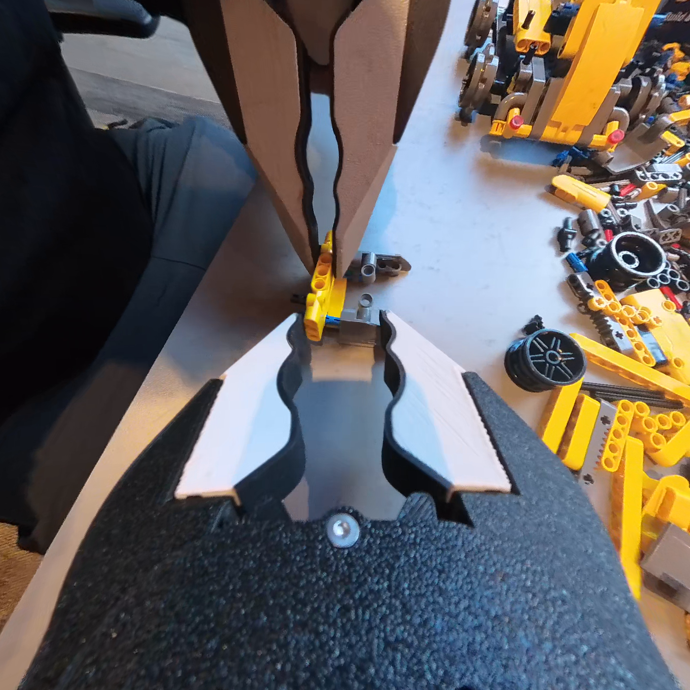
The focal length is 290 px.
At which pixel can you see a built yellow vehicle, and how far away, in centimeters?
(578, 74), 17.1 centimeters

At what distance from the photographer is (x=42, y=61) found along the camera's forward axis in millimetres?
192

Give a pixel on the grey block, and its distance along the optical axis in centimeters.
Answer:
(358, 328), 14.9 centimeters

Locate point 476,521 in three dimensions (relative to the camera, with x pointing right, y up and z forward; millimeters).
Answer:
(26, -35, 57)

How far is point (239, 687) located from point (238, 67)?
0.163 m

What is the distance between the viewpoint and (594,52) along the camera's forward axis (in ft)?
0.544

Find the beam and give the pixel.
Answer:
(323, 284)

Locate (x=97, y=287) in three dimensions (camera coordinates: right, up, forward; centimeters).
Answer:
(-22.0, 5.1, 25.8)

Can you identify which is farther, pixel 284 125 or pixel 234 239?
pixel 234 239

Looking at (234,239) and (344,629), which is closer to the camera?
(344,629)

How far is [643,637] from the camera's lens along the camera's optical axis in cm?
4.5

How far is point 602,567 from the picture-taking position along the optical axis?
0.166 feet

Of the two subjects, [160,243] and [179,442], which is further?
[160,243]

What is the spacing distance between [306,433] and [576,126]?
0.259m

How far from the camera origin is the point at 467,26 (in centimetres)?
24.7

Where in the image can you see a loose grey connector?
(373, 267)

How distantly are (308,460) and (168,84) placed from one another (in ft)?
5.874

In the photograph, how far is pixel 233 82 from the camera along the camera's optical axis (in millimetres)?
108

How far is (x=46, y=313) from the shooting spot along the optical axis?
0.222m

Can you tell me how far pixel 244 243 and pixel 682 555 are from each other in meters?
0.274

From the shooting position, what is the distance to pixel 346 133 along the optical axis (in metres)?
0.114
